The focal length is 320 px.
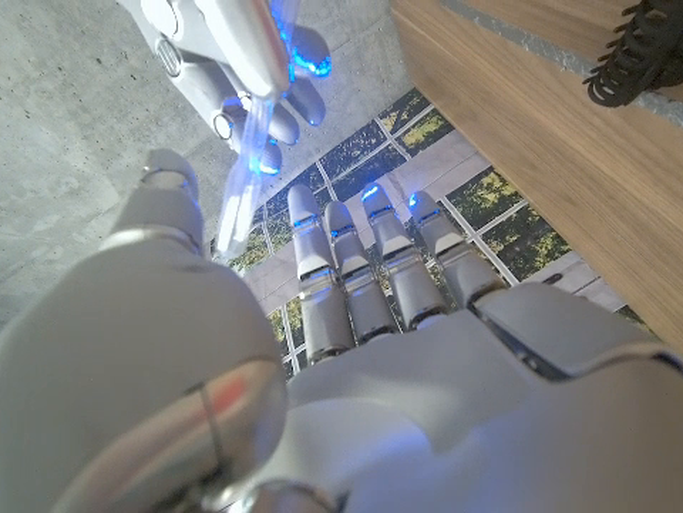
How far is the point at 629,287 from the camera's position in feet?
1.218

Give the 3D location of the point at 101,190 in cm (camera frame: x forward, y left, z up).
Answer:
(85.1, 58.7, 14.9)

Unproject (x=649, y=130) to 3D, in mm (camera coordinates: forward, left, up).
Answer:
(253, -265, 100)

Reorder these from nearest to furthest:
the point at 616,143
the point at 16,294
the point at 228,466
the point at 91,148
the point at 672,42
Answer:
the point at 228,466, the point at 672,42, the point at 616,143, the point at 91,148, the point at 16,294

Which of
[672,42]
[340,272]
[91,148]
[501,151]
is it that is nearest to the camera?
[340,272]

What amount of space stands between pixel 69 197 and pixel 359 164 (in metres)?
0.714

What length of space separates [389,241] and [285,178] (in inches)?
33.69

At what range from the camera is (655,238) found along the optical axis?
0.298 meters

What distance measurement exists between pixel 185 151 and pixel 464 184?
0.677 metres

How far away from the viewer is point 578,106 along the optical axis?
1.047ft

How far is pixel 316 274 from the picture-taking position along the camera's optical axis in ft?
0.439

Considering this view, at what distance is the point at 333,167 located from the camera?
0.880 metres

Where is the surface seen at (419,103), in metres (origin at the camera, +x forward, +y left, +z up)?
(0.831, -0.208, 0.369)

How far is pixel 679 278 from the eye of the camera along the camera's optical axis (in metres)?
0.290

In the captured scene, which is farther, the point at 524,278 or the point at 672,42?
the point at 524,278

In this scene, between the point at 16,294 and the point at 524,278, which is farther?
the point at 16,294

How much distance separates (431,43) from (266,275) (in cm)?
56.9

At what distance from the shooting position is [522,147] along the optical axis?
464mm

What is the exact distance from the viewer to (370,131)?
876 mm

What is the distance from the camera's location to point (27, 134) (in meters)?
0.742

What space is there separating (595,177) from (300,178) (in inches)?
28.50

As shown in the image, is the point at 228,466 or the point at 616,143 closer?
the point at 228,466

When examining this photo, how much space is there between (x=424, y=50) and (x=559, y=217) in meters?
0.432
